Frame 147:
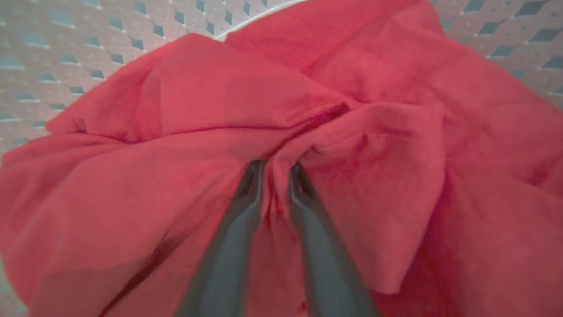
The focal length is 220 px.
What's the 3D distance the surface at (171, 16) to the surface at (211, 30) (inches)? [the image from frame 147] 0.9 inches.
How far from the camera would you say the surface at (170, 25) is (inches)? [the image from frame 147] 4.2 inches.
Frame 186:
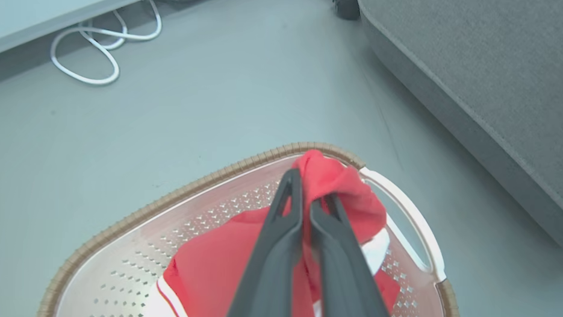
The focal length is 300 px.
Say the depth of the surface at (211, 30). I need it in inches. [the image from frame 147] 4.8 inches.
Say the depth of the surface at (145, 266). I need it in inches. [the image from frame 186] 12.0 inches.
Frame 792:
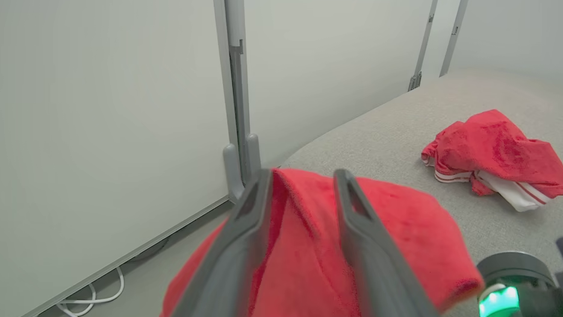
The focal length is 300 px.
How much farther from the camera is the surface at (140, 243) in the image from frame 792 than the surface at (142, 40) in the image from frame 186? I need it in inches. 6.9 inches.
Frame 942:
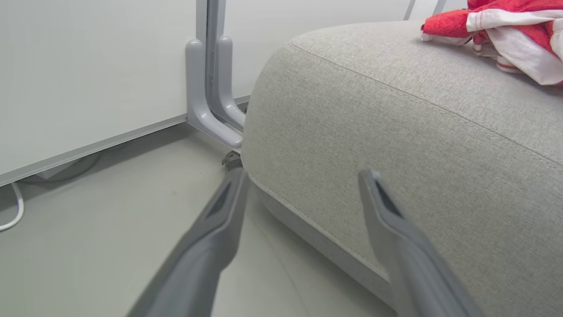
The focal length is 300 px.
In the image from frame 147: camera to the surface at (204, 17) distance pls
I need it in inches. 4.4 inches.
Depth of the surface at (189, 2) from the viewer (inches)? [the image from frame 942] 22.1 inches.
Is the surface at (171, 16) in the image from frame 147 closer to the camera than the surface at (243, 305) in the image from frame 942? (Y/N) Y.
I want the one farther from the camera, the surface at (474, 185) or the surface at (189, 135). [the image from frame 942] The surface at (189, 135).
